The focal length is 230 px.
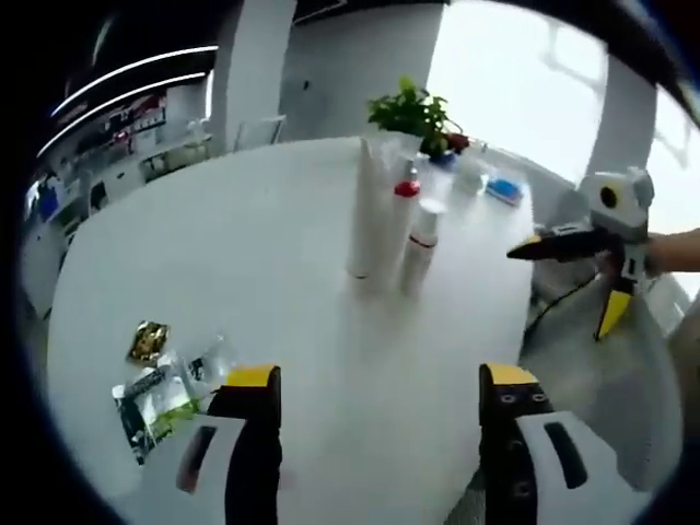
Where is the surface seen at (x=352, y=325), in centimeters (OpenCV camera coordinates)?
(-2.2, 6.2, 25.2)

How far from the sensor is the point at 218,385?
16.4 centimetres

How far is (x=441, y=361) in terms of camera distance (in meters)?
0.229

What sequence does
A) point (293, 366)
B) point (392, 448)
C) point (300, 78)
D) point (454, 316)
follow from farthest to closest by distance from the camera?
1. point (300, 78)
2. point (454, 316)
3. point (293, 366)
4. point (392, 448)

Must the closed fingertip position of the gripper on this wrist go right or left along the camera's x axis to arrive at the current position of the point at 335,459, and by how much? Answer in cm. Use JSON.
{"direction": "left", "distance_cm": 2.8}

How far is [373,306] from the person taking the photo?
0.278m

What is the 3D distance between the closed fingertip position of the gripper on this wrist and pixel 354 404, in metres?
0.093

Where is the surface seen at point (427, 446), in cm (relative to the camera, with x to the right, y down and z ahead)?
(4.8, 15.6, 15.6)

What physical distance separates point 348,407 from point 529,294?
1.142ft

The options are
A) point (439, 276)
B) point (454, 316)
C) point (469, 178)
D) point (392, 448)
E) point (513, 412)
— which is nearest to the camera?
point (513, 412)

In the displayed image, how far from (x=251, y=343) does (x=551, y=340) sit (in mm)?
361

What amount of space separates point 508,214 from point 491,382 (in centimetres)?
70.9

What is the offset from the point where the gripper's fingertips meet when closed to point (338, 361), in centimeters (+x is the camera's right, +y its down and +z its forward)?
(-3.1, 4.1, 9.1)

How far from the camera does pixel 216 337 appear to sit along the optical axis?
0.203 metres

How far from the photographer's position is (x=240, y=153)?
824mm

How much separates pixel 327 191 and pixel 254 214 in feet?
0.639

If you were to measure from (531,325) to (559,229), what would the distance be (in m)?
0.147

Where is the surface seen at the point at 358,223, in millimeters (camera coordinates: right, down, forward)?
(-14, -45, 224)

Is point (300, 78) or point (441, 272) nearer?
point (441, 272)

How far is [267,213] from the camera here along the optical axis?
41.6 cm

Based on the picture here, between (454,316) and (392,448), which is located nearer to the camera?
(392,448)

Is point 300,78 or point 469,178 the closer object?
point 469,178

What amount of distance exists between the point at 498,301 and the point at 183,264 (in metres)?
0.494

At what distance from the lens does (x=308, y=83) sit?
2.225 metres

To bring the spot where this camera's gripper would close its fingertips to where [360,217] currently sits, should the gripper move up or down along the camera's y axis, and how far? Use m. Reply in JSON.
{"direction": "up", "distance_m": 0.100}

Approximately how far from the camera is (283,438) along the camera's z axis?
0.479 ft

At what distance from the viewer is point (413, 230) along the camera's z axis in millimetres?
246
